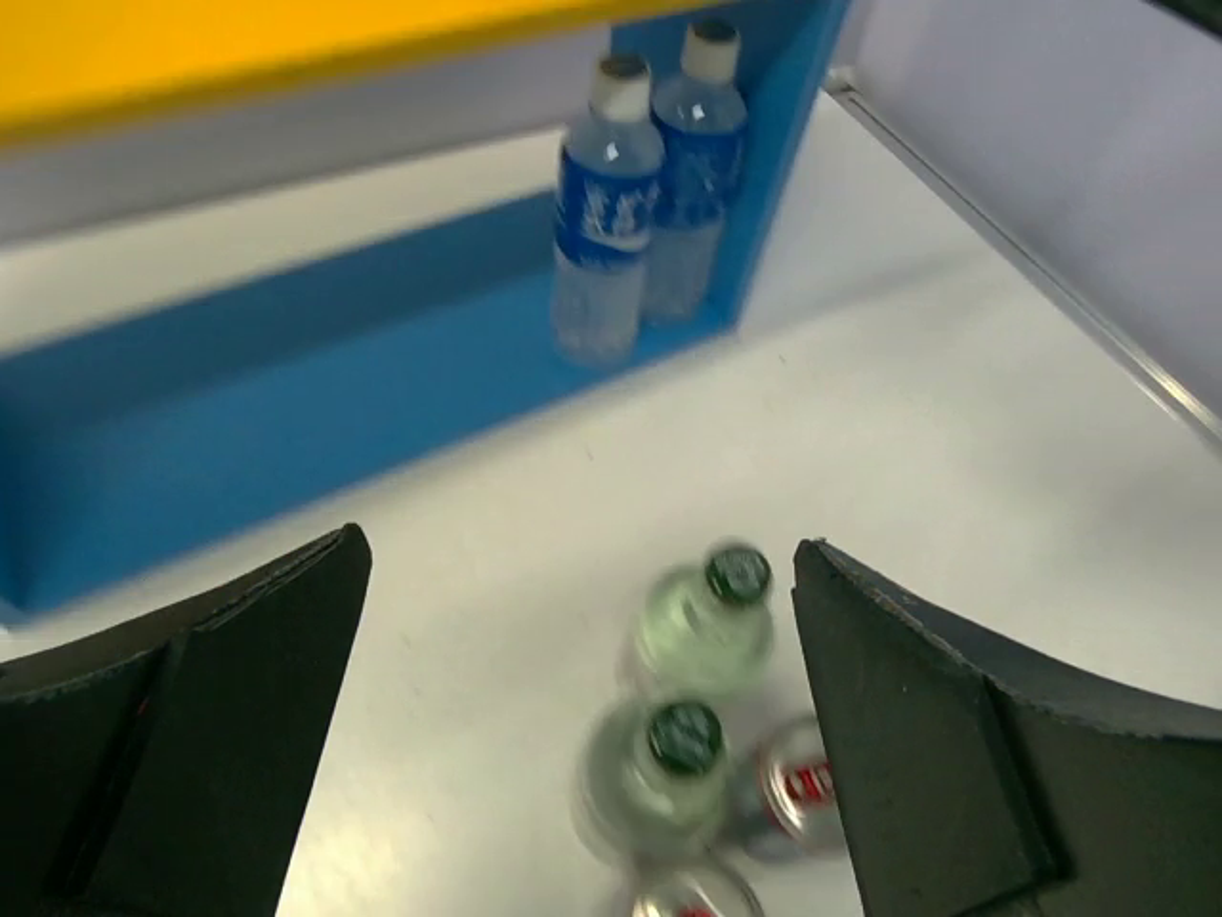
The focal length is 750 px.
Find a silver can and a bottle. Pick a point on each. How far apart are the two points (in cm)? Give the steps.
Silver can: pixel (783, 797), depth ≈ 28.5 cm
Bottle: pixel (613, 153), depth ≈ 39.9 cm
Difference across the image ≈ 30.1 cm
Depth difference = 39.9 − 28.5 = 11.4 cm
Distance = √(difference across the image² + depth difference²) = √(30.1² + 11.4²) = 32.2 cm
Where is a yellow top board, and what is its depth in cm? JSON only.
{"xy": [83, 62], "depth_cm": 24.7}
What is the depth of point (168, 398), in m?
0.49
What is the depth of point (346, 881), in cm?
36.3
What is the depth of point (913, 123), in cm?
80.9
